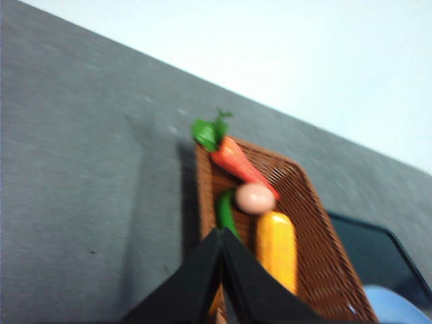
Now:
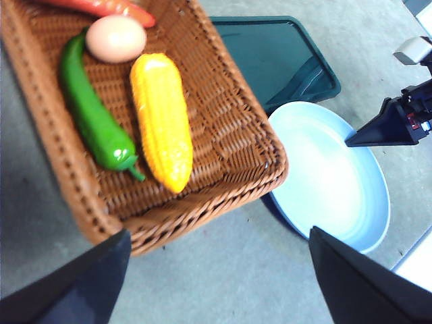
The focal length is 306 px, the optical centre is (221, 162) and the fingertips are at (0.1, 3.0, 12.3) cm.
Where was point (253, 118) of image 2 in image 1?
[350, 286]
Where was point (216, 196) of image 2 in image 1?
out of view
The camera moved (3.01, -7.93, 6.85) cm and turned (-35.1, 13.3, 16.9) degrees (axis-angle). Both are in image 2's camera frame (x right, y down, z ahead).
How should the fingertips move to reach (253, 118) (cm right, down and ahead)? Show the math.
In image 1: (350, 286)
Lens distortion: small
With the camera's turn undone = (350, 286) rotated by (35.1, -13.3, -16.9) degrees = (270, 62)
Parallax in y = 62 - 118 = -56 px
Pixels from centre = 62 - 162 = -100 px
Depth = (focal length × move down - pixels from centre × move ahead) / parallax = (306 × (-7.93) - (-100) × 6.85) / (-56) = (-2426.58 - (-685)) / (-56) = -1741.58 / (-56) = 31.1 cm
Right of the camera = (x - centre x) × depth / focal length = (253 - 221) × 31.1 / 306 = 3.3 cm
Down from the camera = (y - centre y) × depth / focal length = (118 - 162) × 31.1 / 306 = -4.5 cm
From the fingertips = (right, down, depth) - fingertips = (3.3, -4.5, 31.1) - (0.1, 3.0, 12.3) = (3.2, -7.5, 18.8) cm
Between the fingers? no
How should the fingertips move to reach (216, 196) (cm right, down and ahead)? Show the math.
In image 1: out of view, so can't triangulate
Depth by eye ≈ 25.6 cm
Right of the camera = (x - centre x) × depth / focal length = (216 - 221) × 25.6 / 306 = -0.4 cm
Down from the camera = (y - centre y) × depth / focal length = (196 - 162) × 25.6 / 306 = 2.8 cm
From the fingertips = (right, down, depth) - fingertips = (-0.4, 2.8, 25.6) - (0.1, 3.0, 12.3) = (-0.5, -0.2, 13.3) cm
Between the fingers? no
